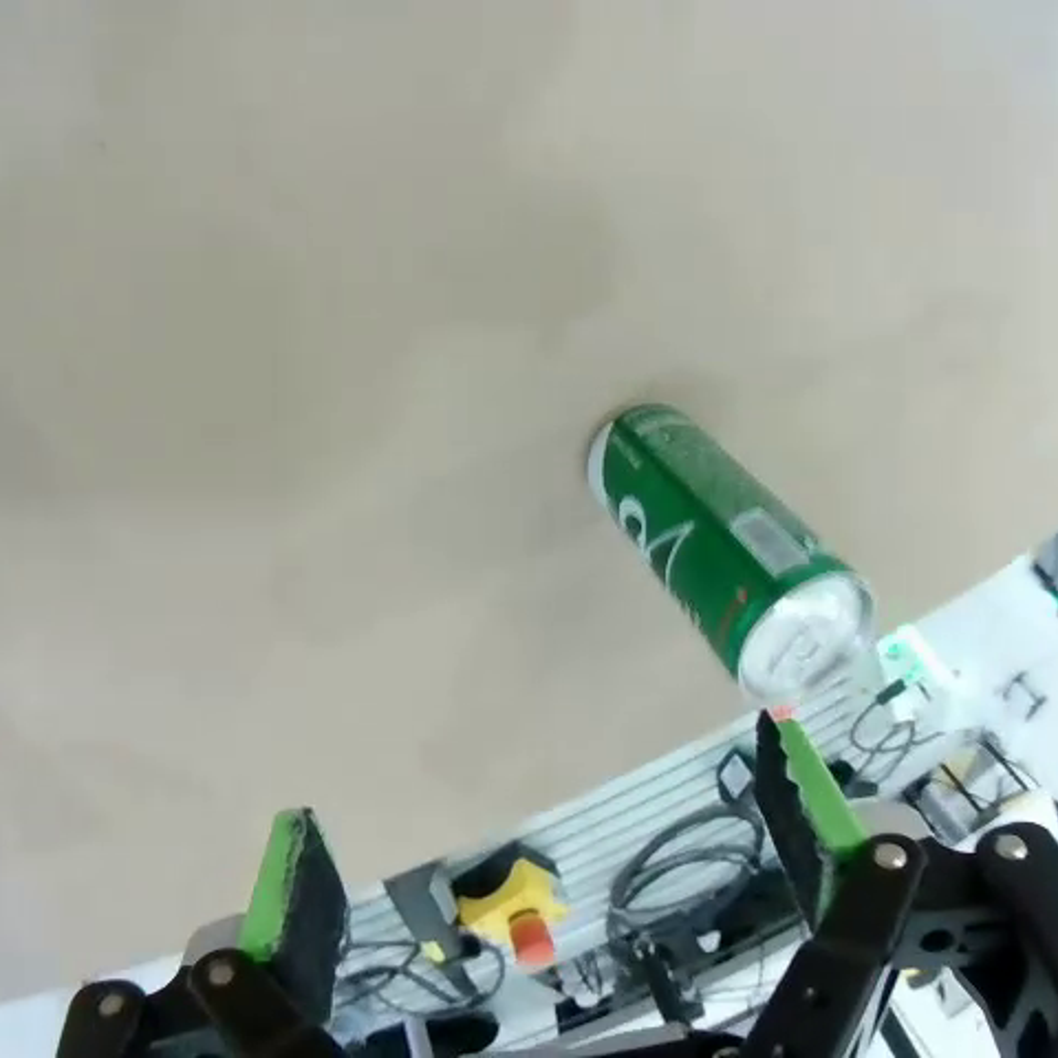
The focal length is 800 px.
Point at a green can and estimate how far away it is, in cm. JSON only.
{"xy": [783, 611], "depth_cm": 22.3}
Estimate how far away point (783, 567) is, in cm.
22.8
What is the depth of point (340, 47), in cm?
21.3
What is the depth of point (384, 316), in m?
0.27
